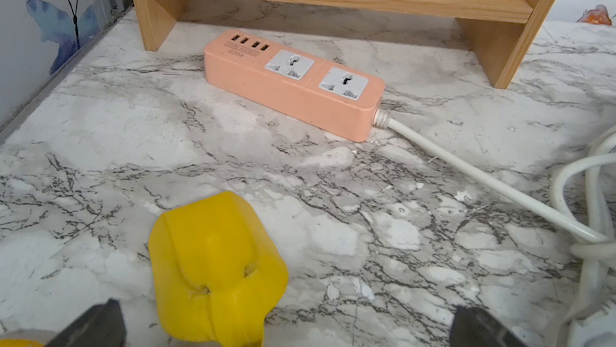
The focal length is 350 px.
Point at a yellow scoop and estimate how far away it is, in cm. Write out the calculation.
Position in the image: (218, 268)
Endpoints: (163, 326), (270, 309)
Size in the image = sqrt((270 - 163)**2 + (326 - 309)**2) = 108 px
True size ~ 5.0 cm
Distance = focal length * true size / size in the image = 350 * 5.0 / 108 = 16.2 cm
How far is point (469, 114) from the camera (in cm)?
32.1
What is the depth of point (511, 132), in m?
0.307
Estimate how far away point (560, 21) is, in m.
0.467
